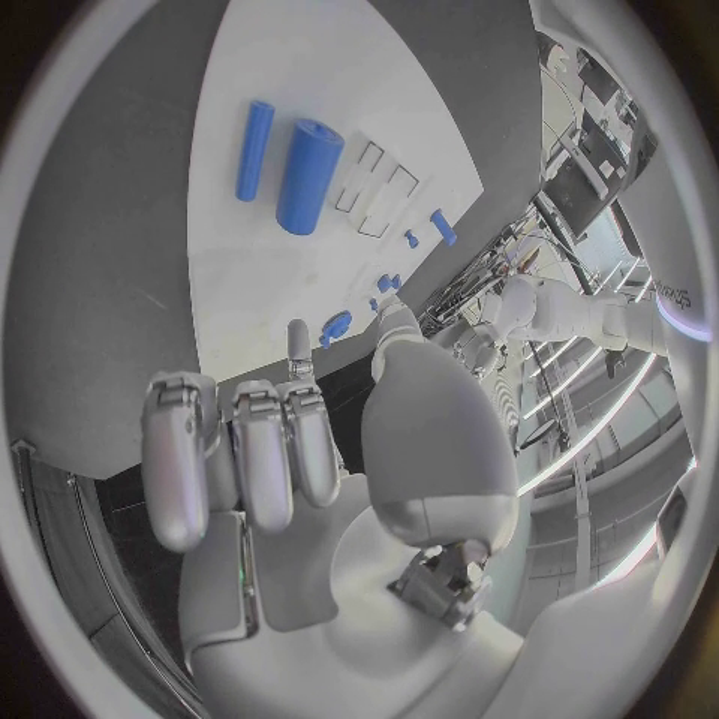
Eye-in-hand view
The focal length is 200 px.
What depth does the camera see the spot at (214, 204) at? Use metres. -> 0.11 metres.
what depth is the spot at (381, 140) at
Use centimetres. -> 13 centimetres.
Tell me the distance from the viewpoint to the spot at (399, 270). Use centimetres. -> 35 centimetres.
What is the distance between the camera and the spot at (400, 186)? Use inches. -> 7 inches.
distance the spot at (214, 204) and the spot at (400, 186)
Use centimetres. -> 16 centimetres.
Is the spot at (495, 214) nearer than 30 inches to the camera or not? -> Yes.
